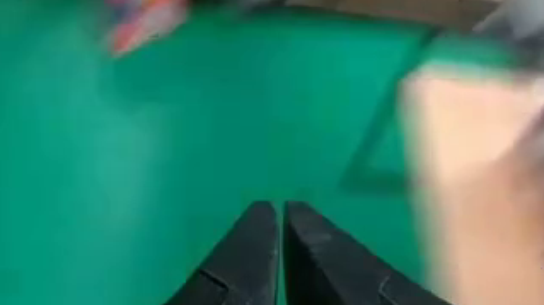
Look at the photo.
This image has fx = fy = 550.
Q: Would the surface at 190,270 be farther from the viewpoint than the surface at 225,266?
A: yes
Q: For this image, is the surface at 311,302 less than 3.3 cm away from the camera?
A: no
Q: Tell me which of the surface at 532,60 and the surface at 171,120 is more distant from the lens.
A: surface at 532,60
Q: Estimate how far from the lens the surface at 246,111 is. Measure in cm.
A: 53.8
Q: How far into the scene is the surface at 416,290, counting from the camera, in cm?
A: 7.2
